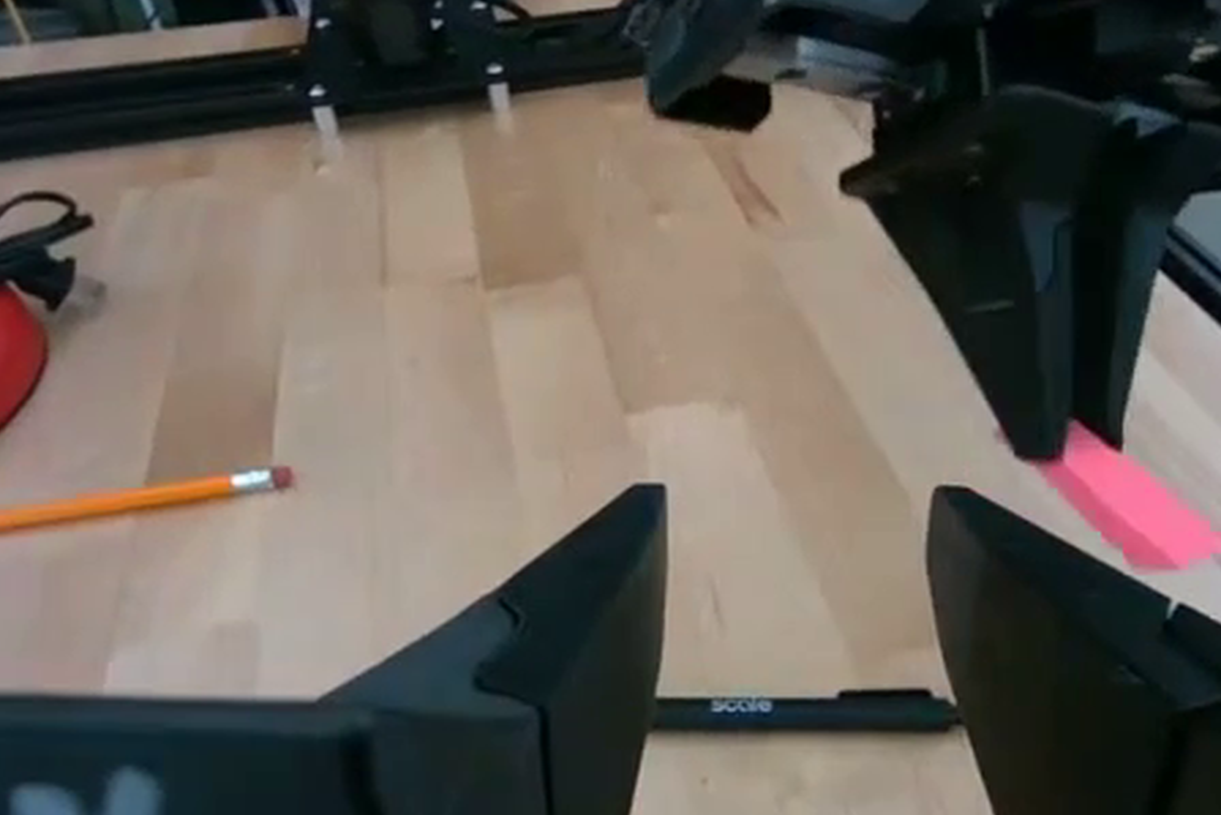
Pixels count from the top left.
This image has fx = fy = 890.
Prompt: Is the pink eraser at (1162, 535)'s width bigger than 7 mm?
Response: Yes.

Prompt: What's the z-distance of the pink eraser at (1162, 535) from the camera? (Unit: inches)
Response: Approx. 7 in.

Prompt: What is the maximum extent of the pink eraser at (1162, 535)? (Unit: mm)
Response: Approx. 34 mm.

